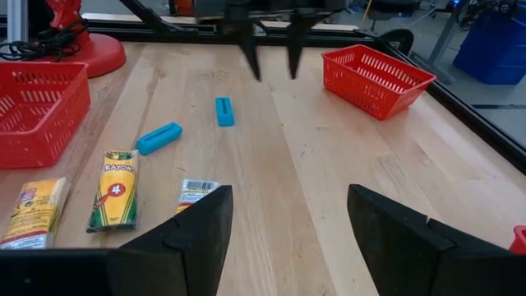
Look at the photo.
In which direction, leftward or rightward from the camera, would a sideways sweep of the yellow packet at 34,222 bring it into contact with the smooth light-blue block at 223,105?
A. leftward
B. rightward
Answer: B
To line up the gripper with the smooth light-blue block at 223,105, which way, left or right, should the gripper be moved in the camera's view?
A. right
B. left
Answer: B
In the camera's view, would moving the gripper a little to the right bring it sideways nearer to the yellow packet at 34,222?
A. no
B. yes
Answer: A
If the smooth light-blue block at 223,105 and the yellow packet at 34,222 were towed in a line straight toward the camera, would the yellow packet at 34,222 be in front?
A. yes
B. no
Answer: A
